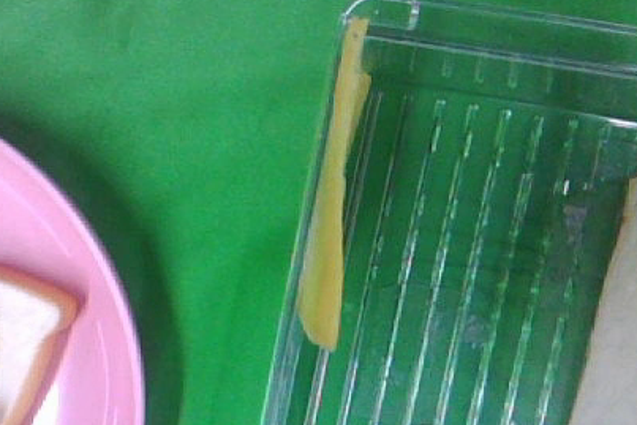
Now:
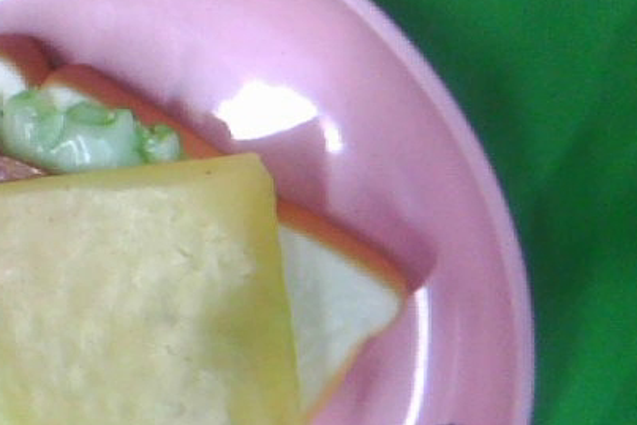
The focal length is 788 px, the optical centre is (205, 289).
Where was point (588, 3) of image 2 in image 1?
[143, 119]
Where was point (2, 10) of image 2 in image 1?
out of view
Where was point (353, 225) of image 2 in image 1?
[36, 273]
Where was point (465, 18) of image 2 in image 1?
[77, 136]
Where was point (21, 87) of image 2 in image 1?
out of view
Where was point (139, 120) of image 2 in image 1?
out of view
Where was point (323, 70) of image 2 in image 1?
out of view
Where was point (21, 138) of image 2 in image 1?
out of view
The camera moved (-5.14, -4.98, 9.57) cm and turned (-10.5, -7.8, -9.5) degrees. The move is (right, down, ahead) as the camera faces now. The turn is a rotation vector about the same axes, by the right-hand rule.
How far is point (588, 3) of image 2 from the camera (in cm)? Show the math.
Same point in image 1: (143, 119)
Lens distortion: small
Without the rotation = (143, 119) rotated by (10.5, 7.8, 9.5) degrees = (293, -39)
Shift in x = 293 - 588 = -295 px
Pixels from centre = 293 - 205 = 88 px
Depth = (focal length * move right - pixels from centre * move ahead) / shift = (788 * (-5.14) - 88 * 9.57) / (-295) = (-4050.32 - 842.16) / (-295) = -4892.48 / (-295) = 16.6 cm
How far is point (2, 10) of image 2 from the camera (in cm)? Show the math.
Same point in image 1: out of view, so can't triangulate
Depth ~ 19.7 cm
